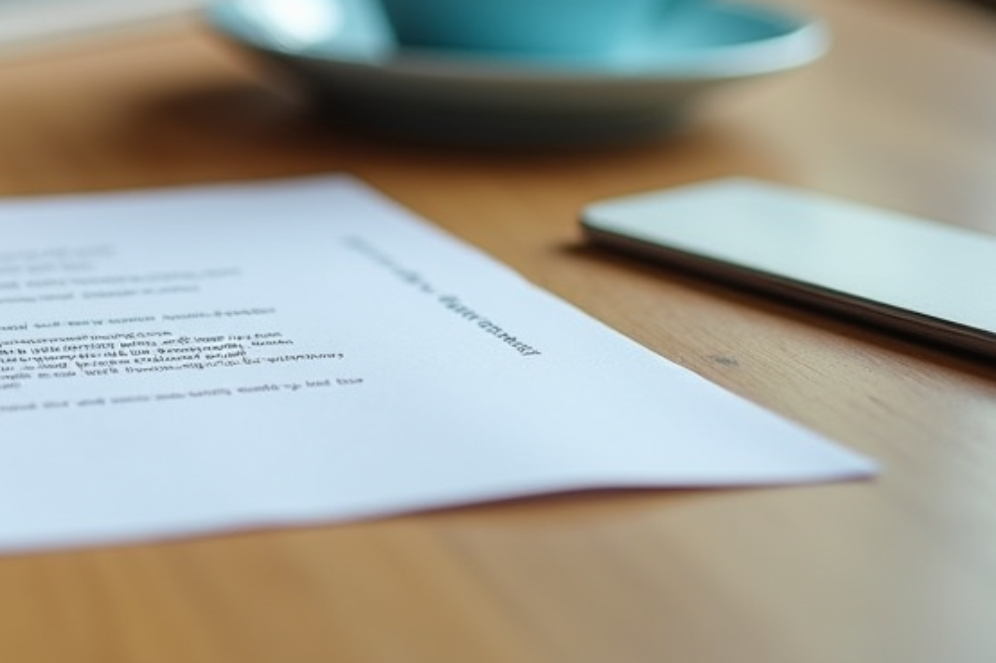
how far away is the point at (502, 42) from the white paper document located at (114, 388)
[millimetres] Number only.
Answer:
246
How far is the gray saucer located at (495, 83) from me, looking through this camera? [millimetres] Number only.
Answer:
704
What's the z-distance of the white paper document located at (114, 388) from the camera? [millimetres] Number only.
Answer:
548
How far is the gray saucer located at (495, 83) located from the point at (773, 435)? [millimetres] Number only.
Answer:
183
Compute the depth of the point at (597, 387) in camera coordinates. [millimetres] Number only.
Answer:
553
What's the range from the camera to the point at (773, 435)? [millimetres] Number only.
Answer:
536
